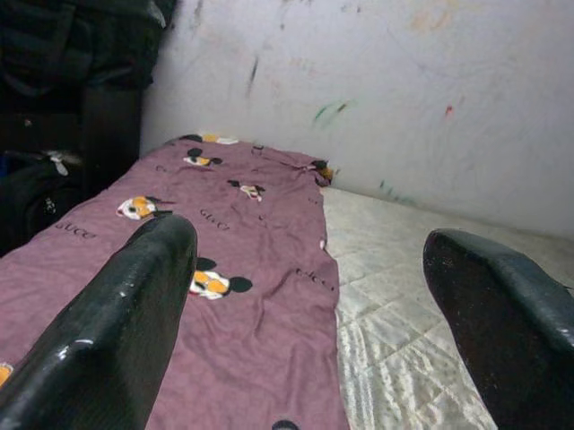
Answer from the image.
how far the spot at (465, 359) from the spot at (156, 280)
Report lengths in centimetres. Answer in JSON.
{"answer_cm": 7.1}
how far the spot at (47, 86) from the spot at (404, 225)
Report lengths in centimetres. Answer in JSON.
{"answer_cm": 114.0}
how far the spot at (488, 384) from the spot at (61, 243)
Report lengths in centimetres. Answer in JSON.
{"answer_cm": 81.0}
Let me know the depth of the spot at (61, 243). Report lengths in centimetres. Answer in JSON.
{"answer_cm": 72.0}
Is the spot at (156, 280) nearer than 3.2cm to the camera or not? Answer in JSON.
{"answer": false}
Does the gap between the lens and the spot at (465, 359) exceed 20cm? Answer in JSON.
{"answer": false}
